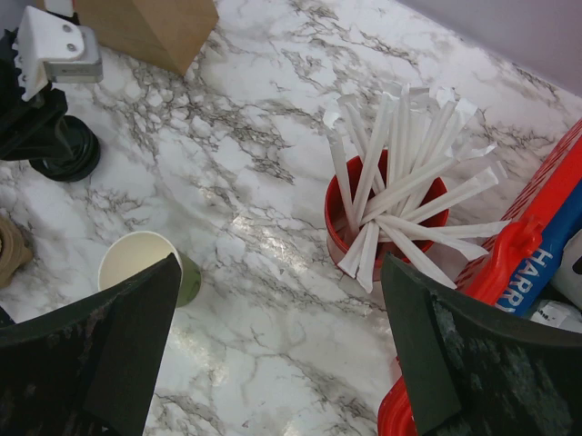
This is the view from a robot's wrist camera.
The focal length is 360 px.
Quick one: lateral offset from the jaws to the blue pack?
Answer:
Right by 0.180 m
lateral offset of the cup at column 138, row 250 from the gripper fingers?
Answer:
Left by 0.159 m
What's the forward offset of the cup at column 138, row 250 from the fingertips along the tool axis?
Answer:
0.141 m
